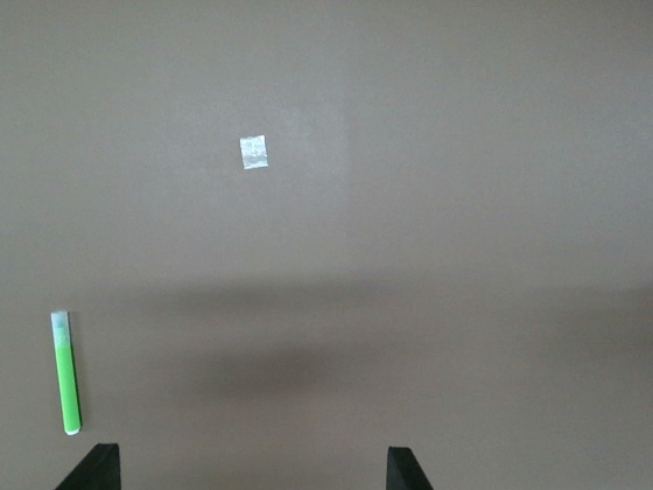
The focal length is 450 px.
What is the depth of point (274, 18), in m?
0.417
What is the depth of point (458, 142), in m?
0.439
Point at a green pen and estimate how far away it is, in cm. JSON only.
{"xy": [61, 321], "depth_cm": 46.0}
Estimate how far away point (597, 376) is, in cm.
48.2
